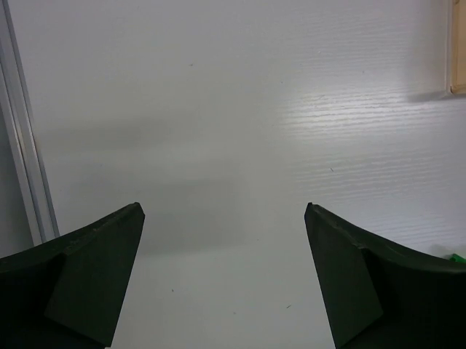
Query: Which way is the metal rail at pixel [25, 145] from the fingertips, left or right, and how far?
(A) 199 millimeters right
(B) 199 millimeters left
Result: (B) 199 millimeters left
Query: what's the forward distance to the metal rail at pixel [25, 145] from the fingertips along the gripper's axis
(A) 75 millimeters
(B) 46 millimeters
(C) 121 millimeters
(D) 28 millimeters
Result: (C) 121 millimeters
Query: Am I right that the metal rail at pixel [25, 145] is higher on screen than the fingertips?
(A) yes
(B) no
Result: (A) yes
